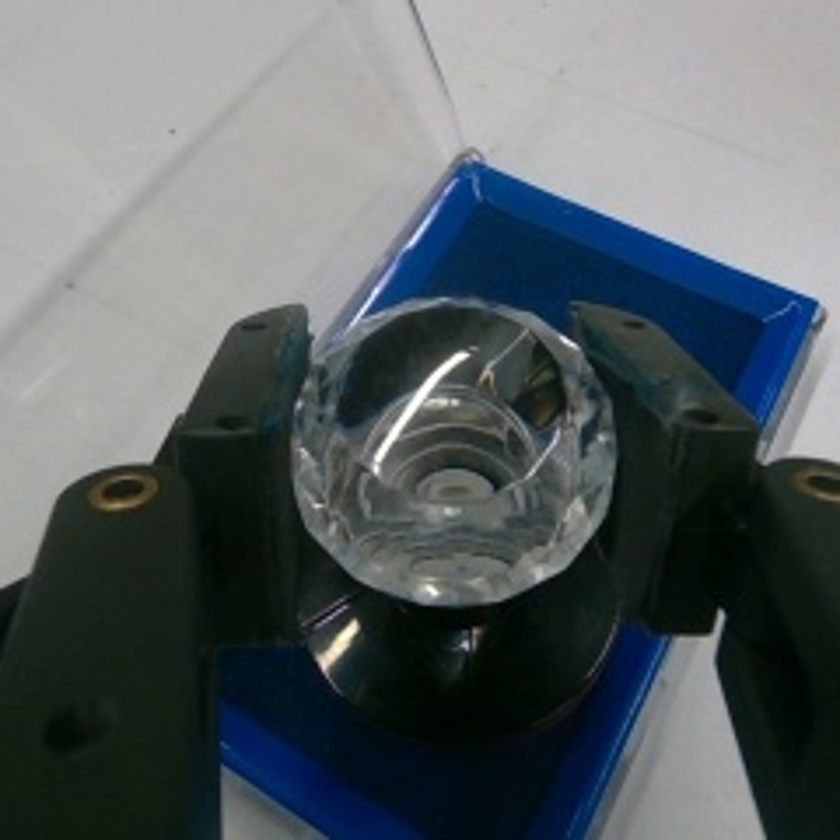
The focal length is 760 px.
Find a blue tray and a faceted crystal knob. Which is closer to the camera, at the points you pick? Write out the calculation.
Blue tray: pixel (509, 246), depth ≈ 16.5 cm
Faceted crystal knob: pixel (495, 533), depth ≈ 9.0 cm
Depths: 9.0 < 16.5
Closer to the camera: faceted crystal knob
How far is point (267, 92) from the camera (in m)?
0.210
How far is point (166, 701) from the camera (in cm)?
5.4
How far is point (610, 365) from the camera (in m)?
0.096
